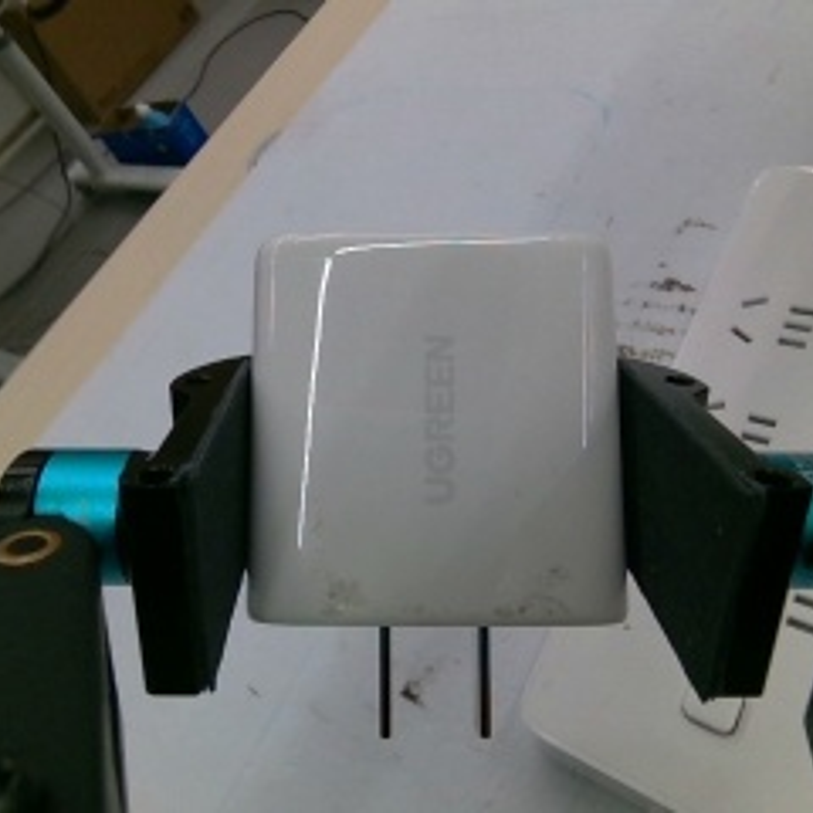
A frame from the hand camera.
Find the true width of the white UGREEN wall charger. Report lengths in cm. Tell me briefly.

Close to 4.4 centimeters.

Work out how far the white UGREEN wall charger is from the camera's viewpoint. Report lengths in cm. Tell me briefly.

8.8 centimeters or so.

